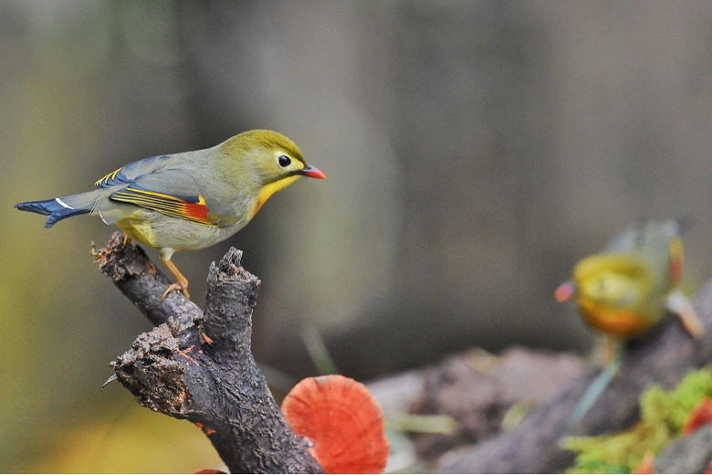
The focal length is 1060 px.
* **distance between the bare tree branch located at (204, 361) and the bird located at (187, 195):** 3.3 in
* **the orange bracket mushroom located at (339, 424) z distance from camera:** 20.0 in
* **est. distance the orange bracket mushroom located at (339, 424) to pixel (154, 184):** 5.6 in
